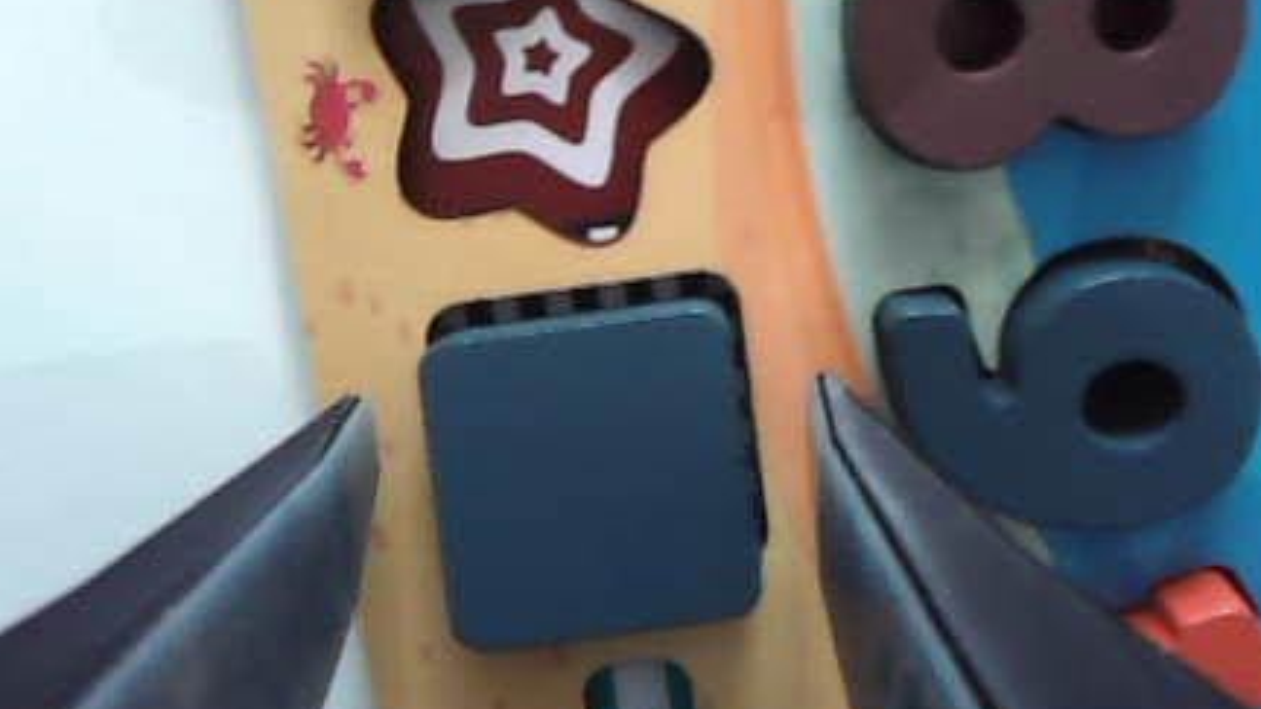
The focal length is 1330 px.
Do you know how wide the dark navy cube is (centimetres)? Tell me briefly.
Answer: roughly 3.4cm
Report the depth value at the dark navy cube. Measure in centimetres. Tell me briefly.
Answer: 13.8cm from the camera.
